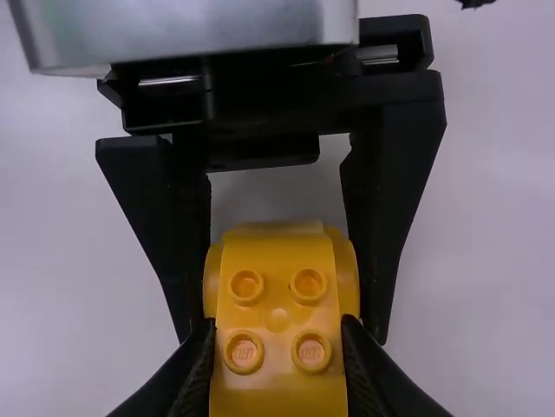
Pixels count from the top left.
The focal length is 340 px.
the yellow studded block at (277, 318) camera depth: 88 mm
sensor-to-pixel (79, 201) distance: 173 mm
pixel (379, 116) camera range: 92 mm
